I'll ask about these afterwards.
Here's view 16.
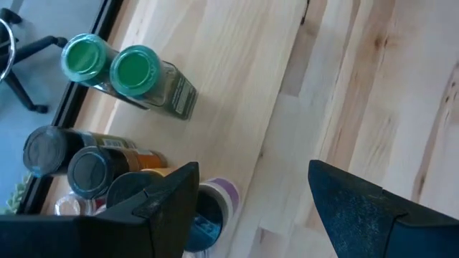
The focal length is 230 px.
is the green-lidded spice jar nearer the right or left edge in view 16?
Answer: left
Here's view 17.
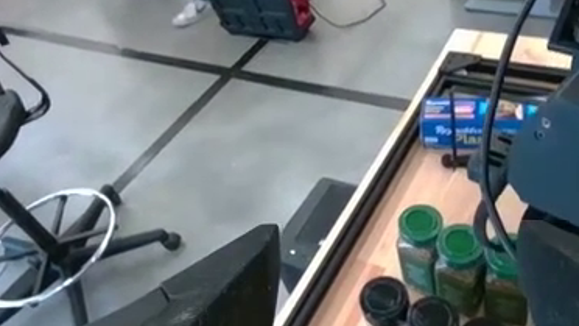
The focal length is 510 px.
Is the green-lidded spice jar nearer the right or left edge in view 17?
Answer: right
